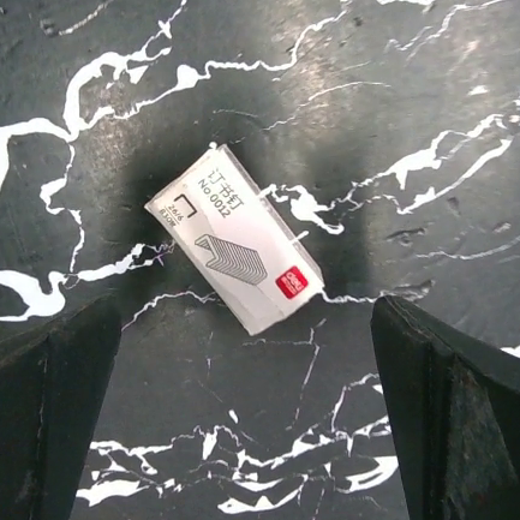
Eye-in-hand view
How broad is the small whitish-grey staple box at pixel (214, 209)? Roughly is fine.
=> I'd put it at 3 cm.
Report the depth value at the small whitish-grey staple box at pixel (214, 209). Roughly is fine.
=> 14 cm, roughly.
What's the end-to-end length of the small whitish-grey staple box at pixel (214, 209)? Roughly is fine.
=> 5 cm or so.
